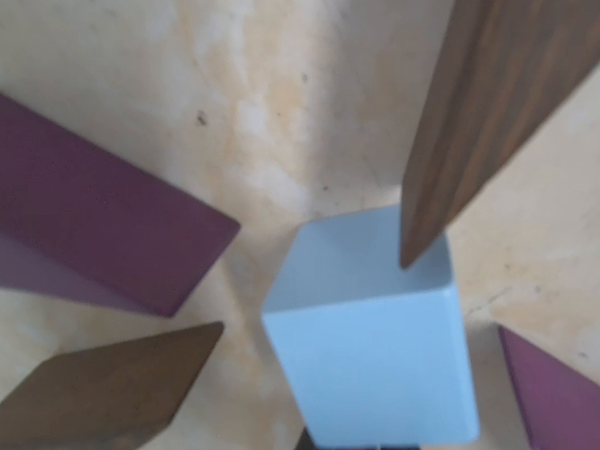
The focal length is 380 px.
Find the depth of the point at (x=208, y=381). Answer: 4.4 inches
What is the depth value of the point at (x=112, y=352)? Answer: 4.2 inches
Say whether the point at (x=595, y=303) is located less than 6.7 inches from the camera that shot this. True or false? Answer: true
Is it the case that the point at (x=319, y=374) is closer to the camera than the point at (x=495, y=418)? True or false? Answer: true
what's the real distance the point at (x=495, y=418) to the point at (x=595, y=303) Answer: 1.5 inches
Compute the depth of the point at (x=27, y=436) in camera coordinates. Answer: 3.5 inches
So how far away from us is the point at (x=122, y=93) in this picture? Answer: 3.1 inches
